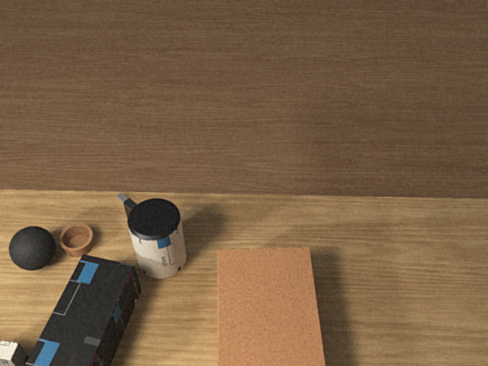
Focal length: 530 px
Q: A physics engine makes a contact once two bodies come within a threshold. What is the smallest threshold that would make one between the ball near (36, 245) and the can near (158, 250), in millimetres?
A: ~121mm.
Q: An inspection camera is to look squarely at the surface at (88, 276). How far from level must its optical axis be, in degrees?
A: ~90 deg.
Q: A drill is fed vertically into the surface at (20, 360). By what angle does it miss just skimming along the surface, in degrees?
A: ~0 deg.
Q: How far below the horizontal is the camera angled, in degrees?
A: ~49 deg.
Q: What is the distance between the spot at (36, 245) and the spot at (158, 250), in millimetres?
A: ~186mm.
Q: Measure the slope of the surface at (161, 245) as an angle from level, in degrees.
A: ~90 deg.
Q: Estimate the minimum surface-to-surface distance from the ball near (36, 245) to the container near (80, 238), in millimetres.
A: ~6mm.
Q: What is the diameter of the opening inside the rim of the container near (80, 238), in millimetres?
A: ~42mm.
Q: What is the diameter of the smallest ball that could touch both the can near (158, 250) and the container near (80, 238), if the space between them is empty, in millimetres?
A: ~75mm.
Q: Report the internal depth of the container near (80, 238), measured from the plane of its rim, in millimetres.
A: ~21mm.
